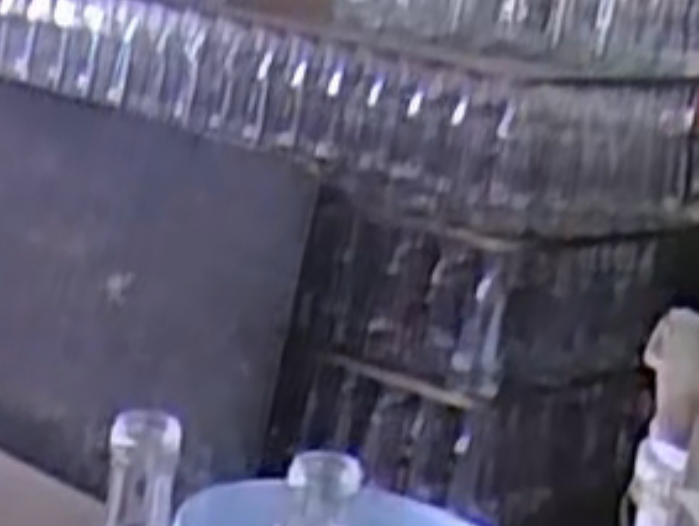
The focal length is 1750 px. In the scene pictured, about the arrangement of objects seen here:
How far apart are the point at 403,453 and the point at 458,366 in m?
0.181

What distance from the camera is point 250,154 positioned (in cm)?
288.0

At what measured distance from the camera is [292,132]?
2.901m

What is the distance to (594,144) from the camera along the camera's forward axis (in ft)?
9.602

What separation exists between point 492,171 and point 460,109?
11.4cm

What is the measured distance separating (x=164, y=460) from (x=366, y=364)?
207.4 cm

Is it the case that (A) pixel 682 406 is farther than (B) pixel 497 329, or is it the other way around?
(B) pixel 497 329

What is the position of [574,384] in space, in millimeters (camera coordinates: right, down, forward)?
(365, 197, 2861)

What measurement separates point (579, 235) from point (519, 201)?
11.9cm

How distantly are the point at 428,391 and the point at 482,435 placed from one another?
0.119 metres

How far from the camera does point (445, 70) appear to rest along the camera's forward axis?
291.1 cm

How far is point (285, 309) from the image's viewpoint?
2865mm

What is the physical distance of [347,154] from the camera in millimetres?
2882

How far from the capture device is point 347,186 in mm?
2867

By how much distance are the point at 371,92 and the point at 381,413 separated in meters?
0.516

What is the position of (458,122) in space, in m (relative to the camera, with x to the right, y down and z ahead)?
(0.173, -0.224, 2.837)

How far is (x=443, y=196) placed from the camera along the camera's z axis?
281.0 centimetres

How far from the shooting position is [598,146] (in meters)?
2.936

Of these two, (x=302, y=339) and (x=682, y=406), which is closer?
(x=682, y=406)

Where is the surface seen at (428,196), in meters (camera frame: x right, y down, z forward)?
(0.125, -0.105, 2.816)
